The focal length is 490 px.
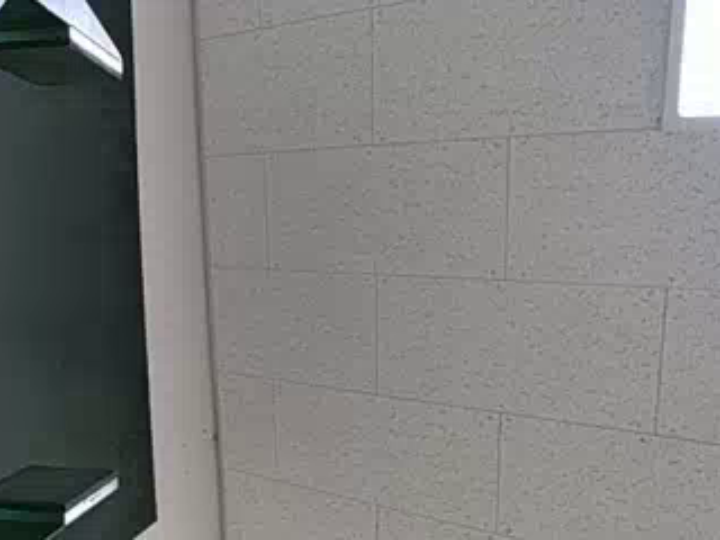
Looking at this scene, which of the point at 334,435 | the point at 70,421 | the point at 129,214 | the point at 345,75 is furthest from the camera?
the point at 334,435

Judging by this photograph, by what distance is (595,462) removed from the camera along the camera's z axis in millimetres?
1001

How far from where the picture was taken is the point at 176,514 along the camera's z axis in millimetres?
1264

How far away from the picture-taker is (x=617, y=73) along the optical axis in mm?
896

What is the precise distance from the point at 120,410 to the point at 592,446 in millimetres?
1008

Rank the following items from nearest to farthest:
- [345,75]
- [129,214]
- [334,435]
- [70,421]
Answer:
[70,421] < [129,214] < [345,75] < [334,435]

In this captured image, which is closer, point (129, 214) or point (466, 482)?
point (129, 214)

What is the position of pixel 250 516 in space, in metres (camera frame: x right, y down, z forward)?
(-0.315, 0.713, 1.391)

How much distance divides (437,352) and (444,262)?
0.680 ft

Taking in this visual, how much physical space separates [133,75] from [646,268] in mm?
1105

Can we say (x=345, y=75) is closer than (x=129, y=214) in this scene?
No

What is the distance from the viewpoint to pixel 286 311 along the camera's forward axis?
1.248 metres

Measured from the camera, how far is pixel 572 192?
37.49 inches

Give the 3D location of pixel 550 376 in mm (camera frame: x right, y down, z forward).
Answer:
(399, 224, 1014)

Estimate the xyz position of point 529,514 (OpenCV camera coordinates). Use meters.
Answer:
(0.378, 0.543, 1.068)

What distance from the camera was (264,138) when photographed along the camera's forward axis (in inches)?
47.59

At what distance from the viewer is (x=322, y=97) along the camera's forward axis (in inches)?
44.63

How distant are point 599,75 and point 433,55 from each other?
1.079 feet

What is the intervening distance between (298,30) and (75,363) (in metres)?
0.872

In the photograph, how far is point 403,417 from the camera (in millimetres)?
1158

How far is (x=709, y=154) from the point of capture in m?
0.856

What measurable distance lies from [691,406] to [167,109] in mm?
1306

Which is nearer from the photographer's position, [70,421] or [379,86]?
[70,421]
